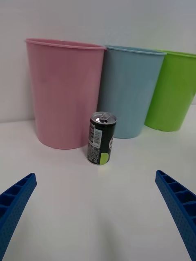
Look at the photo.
Q1. Any idea how wide the aluminum can seen at x=101, y=138 is?
A1. about 4.9 centimetres

Q2. Depth-wise, which is further back, the lime green bin seen at x=174, y=92 or the aluminum can seen at x=101, y=138?
A2. the lime green bin

Q3. Depth of the light blue bin seen at x=126, y=90 from the viewer?
A3. about 37.9 centimetres

Q4. What's the camera's distance to the pink bin seen at x=64, y=92?
A4. about 31.1 centimetres

Q5. If you measured the aluminum can seen at x=101, y=138 with a tape, what would you get along its longest side?
A5. about 11.3 centimetres

Q6. distance from the aluminum can seen at x=101, y=138 to the light blue bin seen at x=126, y=90?
A6. about 14.3 centimetres

